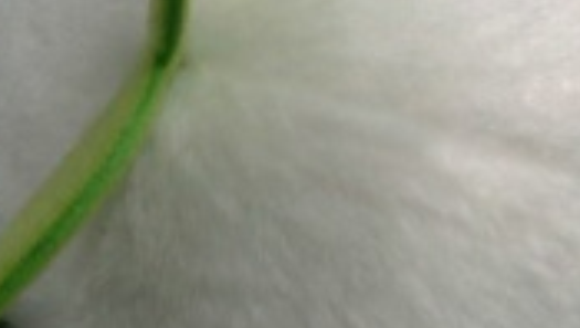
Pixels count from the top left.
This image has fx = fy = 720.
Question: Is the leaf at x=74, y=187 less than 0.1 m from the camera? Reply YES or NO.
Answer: YES

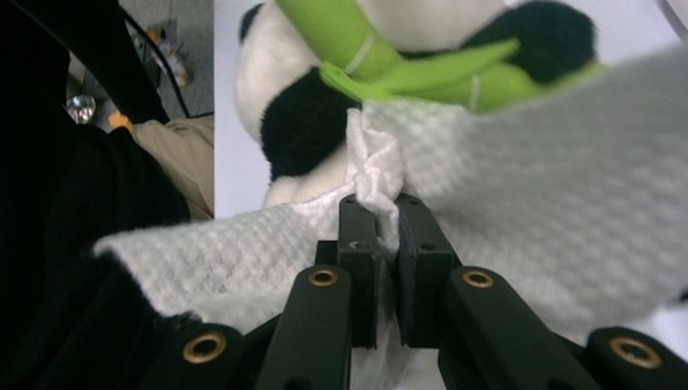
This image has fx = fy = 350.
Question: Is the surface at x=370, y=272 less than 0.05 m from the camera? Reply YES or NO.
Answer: NO

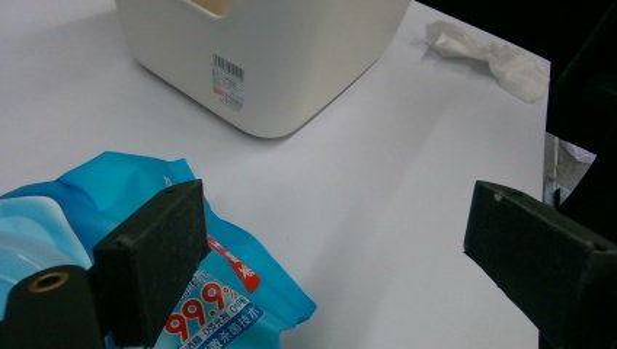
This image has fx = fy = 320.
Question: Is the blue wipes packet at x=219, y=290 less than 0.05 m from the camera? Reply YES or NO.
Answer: NO

